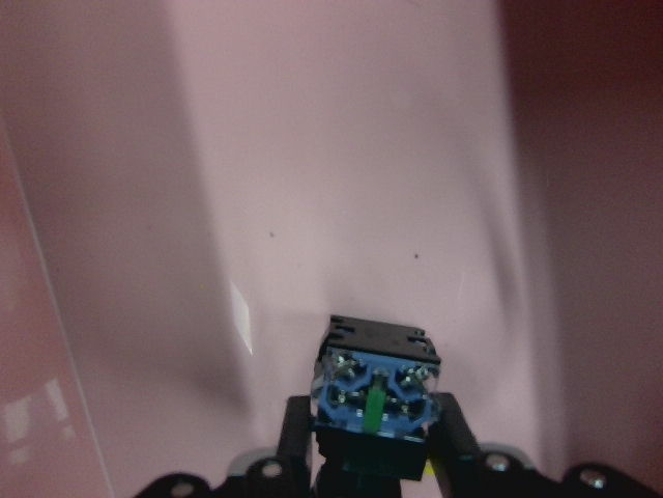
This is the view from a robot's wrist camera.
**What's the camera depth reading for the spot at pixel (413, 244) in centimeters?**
Approx. 15.7 centimeters.

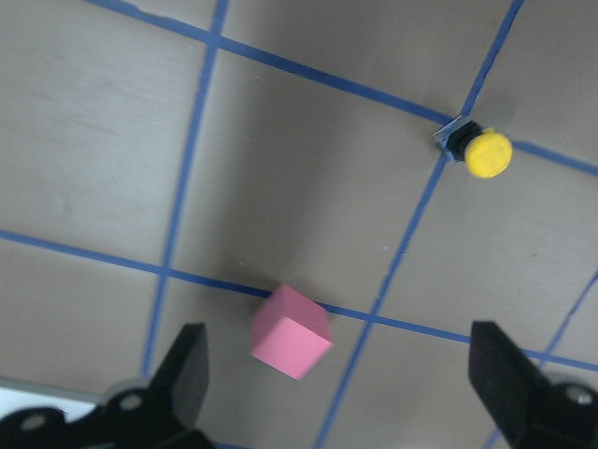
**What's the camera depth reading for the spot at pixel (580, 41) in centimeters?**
Approx. 39.8 centimeters.

